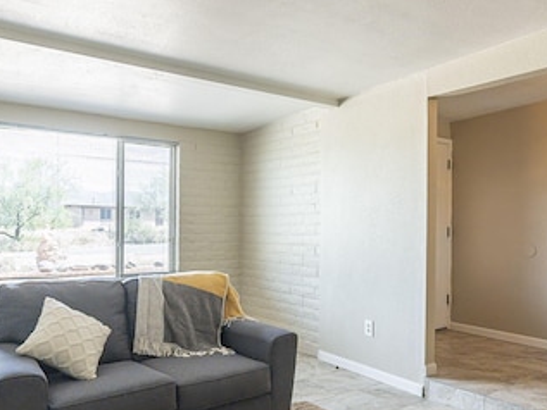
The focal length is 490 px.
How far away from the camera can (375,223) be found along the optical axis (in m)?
3.99

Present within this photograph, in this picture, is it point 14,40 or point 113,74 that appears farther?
point 113,74

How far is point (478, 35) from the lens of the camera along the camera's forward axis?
291 cm

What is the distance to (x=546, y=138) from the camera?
4465 mm

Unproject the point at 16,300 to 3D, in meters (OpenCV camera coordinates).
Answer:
(-1.40, 0.53, 2.74)

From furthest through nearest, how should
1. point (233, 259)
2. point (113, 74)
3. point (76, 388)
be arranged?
1. point (233, 259)
2. point (113, 74)
3. point (76, 388)

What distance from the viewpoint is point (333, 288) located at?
4392 millimetres

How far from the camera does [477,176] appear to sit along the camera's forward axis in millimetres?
5058

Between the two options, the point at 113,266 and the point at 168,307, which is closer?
the point at 168,307

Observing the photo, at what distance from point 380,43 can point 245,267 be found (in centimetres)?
324

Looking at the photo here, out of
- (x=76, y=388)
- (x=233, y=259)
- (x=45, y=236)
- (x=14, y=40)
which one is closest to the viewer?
(x=76, y=388)

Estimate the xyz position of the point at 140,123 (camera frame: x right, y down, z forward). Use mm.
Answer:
(-1354, -838, 5126)

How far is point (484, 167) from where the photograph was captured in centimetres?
500

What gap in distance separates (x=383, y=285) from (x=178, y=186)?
2537 millimetres

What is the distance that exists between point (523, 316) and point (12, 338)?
423cm

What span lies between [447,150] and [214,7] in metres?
3.39

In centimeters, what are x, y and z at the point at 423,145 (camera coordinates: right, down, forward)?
(112, -44, 361)

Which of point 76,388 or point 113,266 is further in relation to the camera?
point 113,266

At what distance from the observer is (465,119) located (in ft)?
17.0

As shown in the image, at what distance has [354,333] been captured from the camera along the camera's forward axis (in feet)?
13.6

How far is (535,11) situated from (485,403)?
2.38m

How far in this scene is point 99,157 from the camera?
4.93 m

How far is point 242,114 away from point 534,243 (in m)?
3.05
